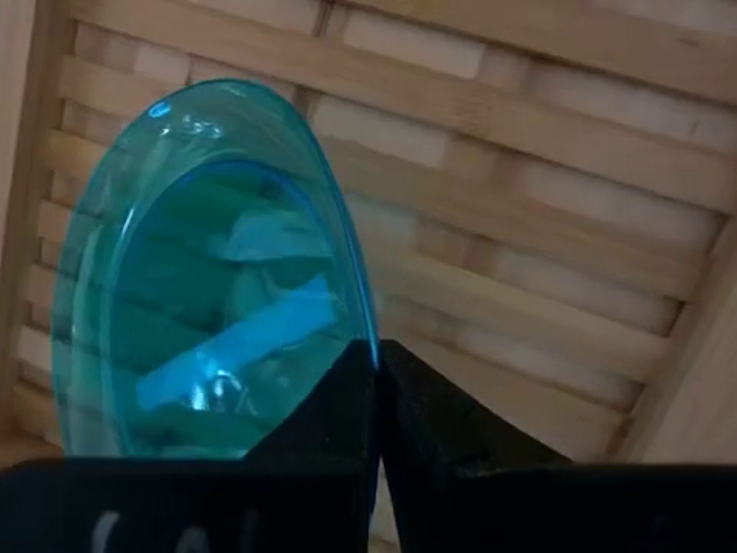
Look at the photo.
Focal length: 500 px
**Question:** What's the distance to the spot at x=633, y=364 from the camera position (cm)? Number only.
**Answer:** 15.7

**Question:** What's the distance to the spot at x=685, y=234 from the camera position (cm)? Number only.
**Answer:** 15.0

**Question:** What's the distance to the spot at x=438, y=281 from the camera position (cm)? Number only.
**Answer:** 16.3

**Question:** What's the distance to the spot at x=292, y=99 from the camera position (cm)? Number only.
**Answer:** 16.3

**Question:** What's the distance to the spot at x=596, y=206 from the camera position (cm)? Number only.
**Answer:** 15.2

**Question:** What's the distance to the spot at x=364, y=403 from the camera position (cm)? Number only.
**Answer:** 7.6

